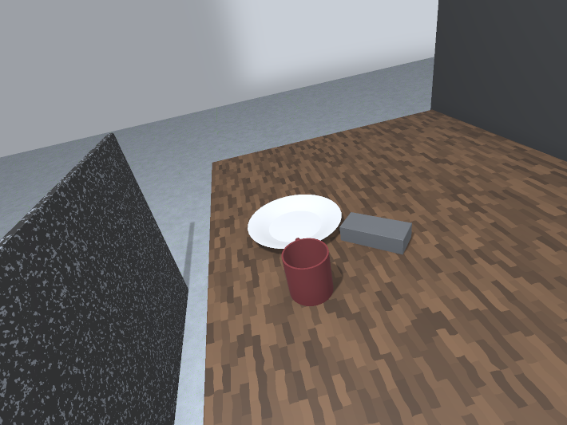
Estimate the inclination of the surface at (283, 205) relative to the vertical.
about 64°

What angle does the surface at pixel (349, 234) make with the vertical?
about 0°

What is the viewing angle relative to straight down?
about 58°

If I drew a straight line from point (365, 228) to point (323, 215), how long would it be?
about 6 inches

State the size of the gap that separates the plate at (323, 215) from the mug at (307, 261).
about 1 inch

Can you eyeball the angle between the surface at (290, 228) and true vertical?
about 90°

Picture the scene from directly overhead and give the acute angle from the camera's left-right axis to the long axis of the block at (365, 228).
about 33°

